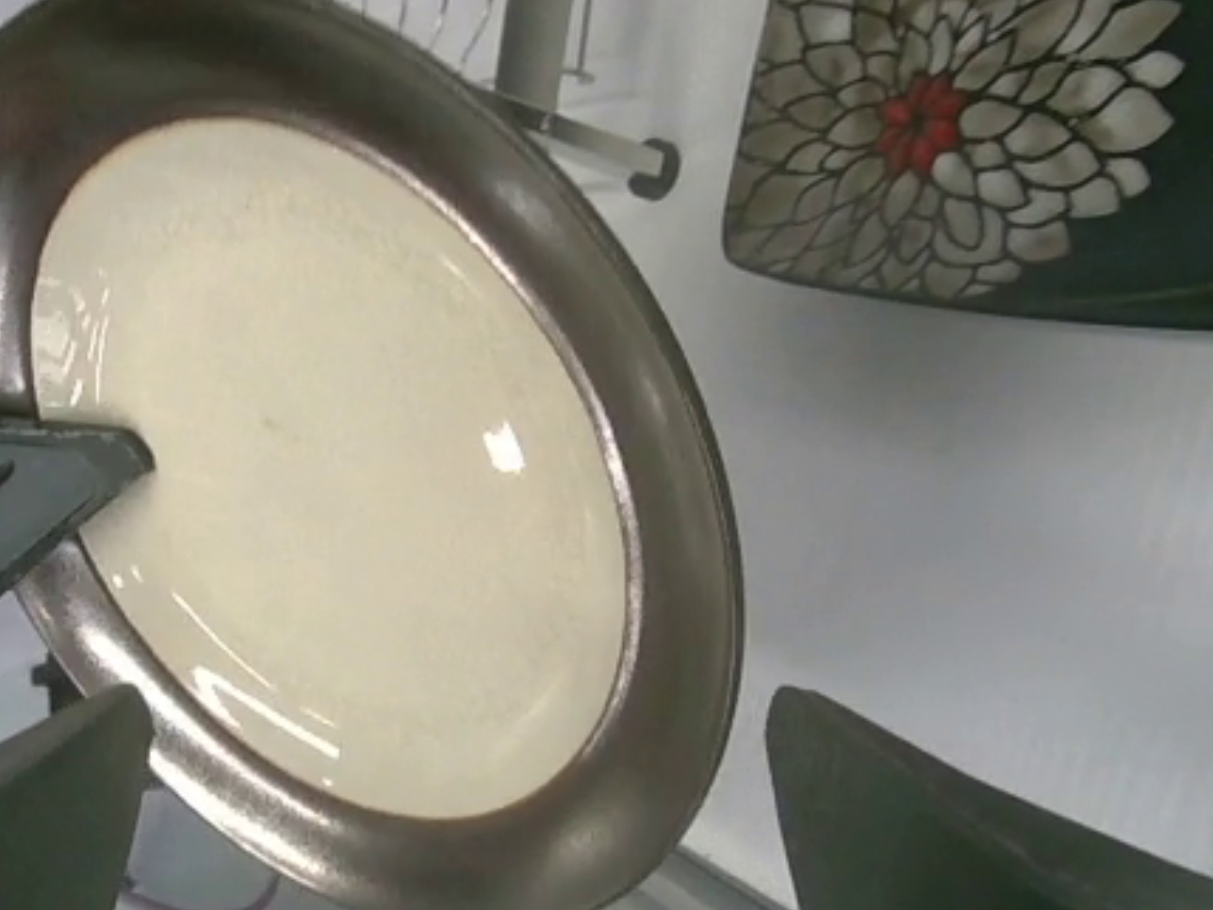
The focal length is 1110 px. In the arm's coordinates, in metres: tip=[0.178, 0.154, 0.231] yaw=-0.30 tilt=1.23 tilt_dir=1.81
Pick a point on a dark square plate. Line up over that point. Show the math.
Dark square plate: pixel (1058, 100)
Spot straight below the gripper: (1186, 672)
Offset right in the picture ~ -0.016 m
Offset up in the picture ~ 0.151 m
Picture right, in the arm's axes = (cos(yaw), sin(yaw)) = (cos(-0.30), sin(-0.30)) = (0.955, -0.296)
Picture up, in the arm's axes = (-sin(yaw), cos(yaw)) = (0.296, 0.955)
Move = offset right * picture right + offset up * picture up = -0.016 * (0.955, -0.296) + 0.151 * (0.296, 0.955) = (0.029, 0.149) m
New position = tip + move = (0.178, 0.154) + (0.029, 0.149) = (0.207, 0.303) m
Length of the move = sqrt(0.029**2 + 0.149**2) = 0.152 m
Lined up before moving (within 0.02 m)? 0.152 >= 0.02, so no
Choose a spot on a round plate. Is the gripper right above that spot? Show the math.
Round plate: pixel (114, 57)
Spot straight below the gripper: (1186, 672)
Offset right in the picture ~ -0.082 m
Offset up in the picture ~ 0.121 m
Picture right, in the arm's axes = (cos(yaw), sin(yaw)) = (cos(-0.30), sin(-0.30)) = (0.955, -0.296)
Picture up, in the arm's axes = (-sin(yaw), cos(yaw)) = (0.296, 0.955)
Move = offset right * picture right + offset up * picture up = -0.082 * (0.955, -0.296) + 0.121 * (0.296, 0.955) = (-0.042, 0.140) m
New position = tip + move = (0.178, 0.154) + (-0.042, 0.140) = (0.136, 0.294) m
Length of the move = sqrt((-0.042)**2 + 0.140**2) = 0.146 m
Lined up (within 0.02 m)? 0.146 >= 0.02, so no
